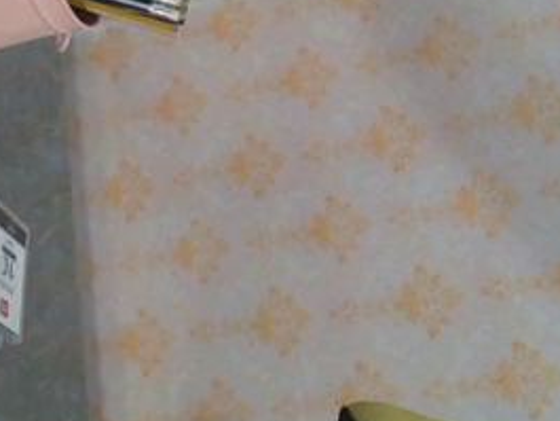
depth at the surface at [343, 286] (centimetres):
73
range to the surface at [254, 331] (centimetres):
73
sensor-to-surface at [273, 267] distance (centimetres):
74
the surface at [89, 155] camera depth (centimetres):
80
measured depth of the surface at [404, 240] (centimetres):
73
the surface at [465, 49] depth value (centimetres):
75
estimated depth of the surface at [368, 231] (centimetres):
73
